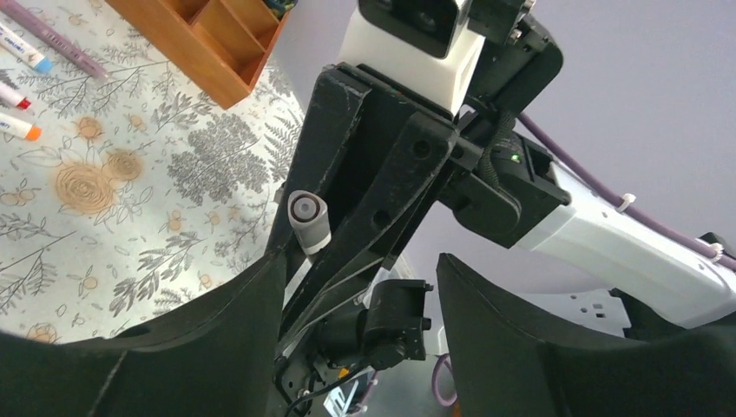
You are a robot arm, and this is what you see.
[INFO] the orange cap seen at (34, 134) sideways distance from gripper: 24.7 cm left
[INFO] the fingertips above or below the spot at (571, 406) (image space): above
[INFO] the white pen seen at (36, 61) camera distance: 29.1 cm
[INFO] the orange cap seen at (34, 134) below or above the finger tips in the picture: above
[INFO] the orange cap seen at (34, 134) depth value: 27.4 cm
